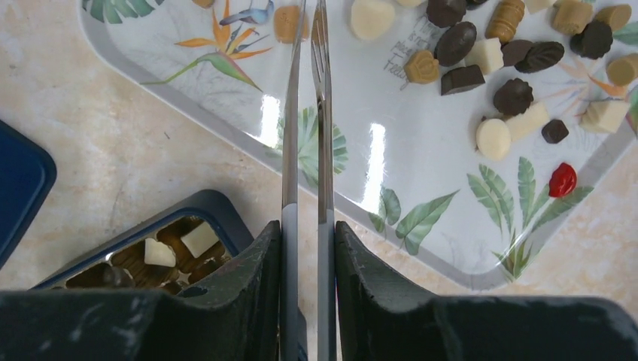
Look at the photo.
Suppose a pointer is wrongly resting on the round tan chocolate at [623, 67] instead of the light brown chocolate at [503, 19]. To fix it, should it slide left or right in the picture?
Left.
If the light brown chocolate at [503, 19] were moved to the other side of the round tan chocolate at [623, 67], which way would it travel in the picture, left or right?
Right.
